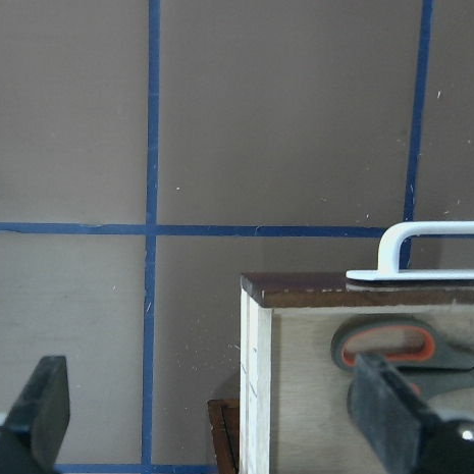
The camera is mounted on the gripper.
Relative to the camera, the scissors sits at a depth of thirteen inches.
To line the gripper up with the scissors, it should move six inches to the right and three inches down.
